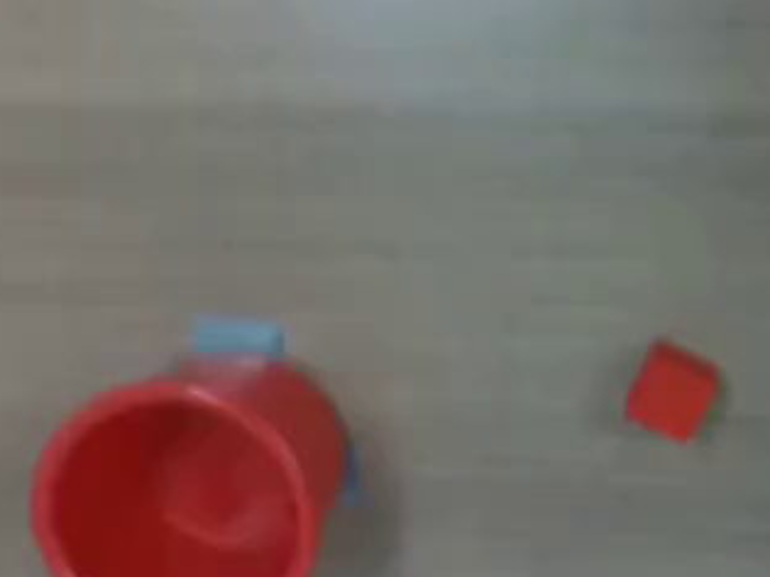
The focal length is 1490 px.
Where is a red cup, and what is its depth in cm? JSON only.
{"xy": [187, 485], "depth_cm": 56.6}
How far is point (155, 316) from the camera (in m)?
0.556
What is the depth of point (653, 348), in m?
0.539
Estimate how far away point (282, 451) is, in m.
0.489
